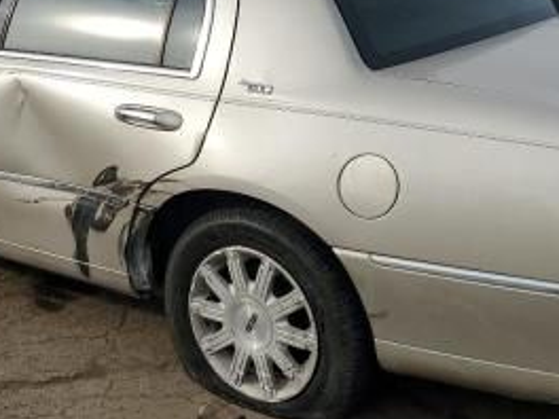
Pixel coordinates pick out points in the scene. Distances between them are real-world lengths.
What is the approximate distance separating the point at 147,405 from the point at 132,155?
816 mm

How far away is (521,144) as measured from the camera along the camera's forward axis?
2.84 m

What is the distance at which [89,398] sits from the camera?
144 inches

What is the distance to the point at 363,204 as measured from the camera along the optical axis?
9.91ft

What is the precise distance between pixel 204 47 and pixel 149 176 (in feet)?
1.44

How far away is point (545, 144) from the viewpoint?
2.81m

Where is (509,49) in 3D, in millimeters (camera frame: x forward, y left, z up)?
(3417, -707, 494)

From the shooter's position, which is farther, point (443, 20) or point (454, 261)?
point (443, 20)

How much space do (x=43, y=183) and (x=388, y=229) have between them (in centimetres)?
134

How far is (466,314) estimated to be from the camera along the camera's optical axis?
296cm

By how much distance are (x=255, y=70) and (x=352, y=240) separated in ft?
1.98

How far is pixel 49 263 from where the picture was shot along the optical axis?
12.8 feet

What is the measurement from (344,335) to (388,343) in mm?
136

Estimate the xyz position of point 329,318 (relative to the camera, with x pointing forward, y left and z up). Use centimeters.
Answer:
(321, -14, -31)

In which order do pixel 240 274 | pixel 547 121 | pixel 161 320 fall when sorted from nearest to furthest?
pixel 547 121
pixel 240 274
pixel 161 320

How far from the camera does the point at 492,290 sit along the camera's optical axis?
9.51ft

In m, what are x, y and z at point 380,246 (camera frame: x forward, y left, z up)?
(3.01, -0.27, -0.10)

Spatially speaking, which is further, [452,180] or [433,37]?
[433,37]

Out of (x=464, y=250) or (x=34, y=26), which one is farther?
(x=34, y=26)

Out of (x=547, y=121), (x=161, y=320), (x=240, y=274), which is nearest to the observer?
(x=547, y=121)

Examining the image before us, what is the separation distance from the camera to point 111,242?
3.64 meters

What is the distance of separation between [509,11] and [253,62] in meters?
1.05

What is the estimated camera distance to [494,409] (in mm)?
3569
